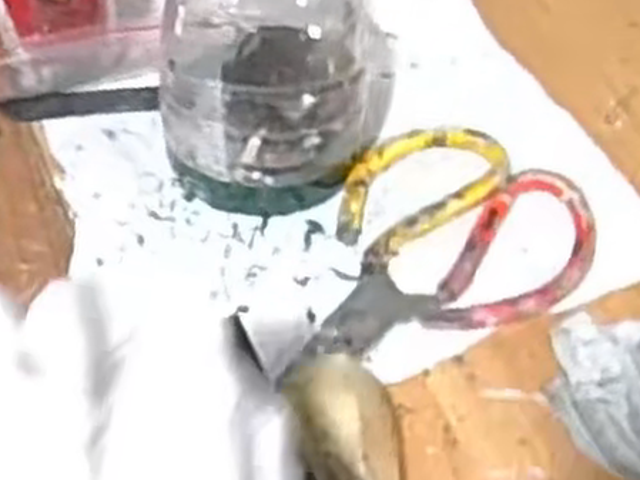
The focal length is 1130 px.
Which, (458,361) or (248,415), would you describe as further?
(458,361)

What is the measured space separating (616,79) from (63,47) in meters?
0.299

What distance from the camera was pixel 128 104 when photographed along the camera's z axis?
59.6cm

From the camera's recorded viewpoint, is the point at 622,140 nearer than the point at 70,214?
No

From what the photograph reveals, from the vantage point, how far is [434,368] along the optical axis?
1.632ft

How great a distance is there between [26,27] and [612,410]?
33.3 cm

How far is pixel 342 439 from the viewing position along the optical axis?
41.3 centimetres

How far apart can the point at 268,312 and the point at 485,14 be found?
0.247m

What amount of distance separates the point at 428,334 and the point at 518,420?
0.055 meters

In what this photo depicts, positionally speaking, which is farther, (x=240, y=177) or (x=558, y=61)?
(x=558, y=61)

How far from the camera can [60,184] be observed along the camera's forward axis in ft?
1.829

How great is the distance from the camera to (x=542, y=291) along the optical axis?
519 millimetres

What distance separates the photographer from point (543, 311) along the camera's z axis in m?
0.513

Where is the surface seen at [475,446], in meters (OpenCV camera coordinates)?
(0.065, 0.087, 0.475)

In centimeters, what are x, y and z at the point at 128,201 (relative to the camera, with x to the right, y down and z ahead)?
(-9.4, -1.9, 55.3)

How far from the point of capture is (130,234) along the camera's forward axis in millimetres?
541

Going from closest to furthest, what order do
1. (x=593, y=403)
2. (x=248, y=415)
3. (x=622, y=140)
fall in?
1. (x=248, y=415)
2. (x=593, y=403)
3. (x=622, y=140)

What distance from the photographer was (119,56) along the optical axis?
0.610 meters

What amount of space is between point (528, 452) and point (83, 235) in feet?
0.747

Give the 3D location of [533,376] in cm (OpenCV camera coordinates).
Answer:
(9.3, 6.0, 49.7)

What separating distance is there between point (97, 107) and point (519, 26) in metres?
0.244

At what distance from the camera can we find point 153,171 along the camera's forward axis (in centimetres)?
56.5

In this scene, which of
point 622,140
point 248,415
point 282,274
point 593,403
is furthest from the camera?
point 622,140
